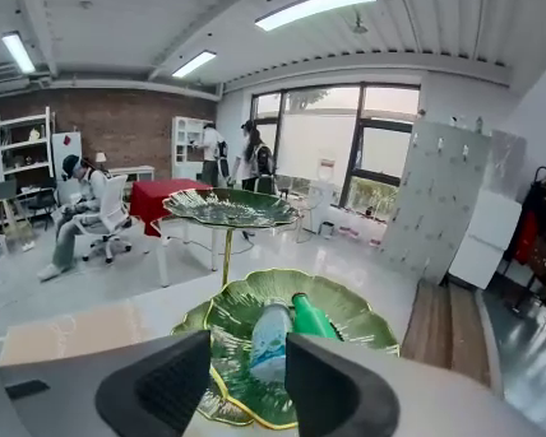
Prompt: Camera distance of the leaf-shaped green dish seen at <362, 325>? If it isn't there, say 'NOT_FOUND'.
Response: 0.20 m.

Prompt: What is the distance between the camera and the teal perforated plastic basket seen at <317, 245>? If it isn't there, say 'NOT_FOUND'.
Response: NOT_FOUND

Prompt: Give the depth of the surface at <124, 136> relative to the camera.
Response: 3.47 m.

Prompt: Camera distance of the surface at <217, 207>?
Response: 0.27 m.

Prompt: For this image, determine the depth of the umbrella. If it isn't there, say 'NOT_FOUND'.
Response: NOT_FOUND

Prompt: Work out how far the green bottle is from the camera's viewpoint. If it isn't there, say 'NOT_FOUND'.
Response: 0.18 m.

